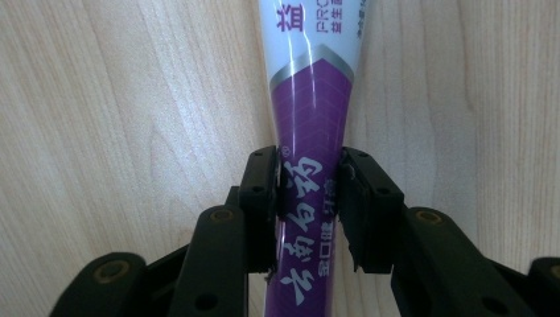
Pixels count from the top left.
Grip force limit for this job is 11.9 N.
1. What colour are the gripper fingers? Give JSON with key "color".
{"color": "black"}
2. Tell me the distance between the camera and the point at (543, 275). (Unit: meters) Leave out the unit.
0.056
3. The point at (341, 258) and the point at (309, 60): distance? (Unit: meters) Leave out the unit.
0.096
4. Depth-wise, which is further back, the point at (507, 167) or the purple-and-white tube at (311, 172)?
point at (507, 167)
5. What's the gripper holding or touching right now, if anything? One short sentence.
The gripper's jaws are closed on a tube with printed writing on it.
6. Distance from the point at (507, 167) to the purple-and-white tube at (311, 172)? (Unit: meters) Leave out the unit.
0.097
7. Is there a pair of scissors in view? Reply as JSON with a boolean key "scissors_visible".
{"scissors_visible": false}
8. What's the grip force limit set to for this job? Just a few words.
11.9 N
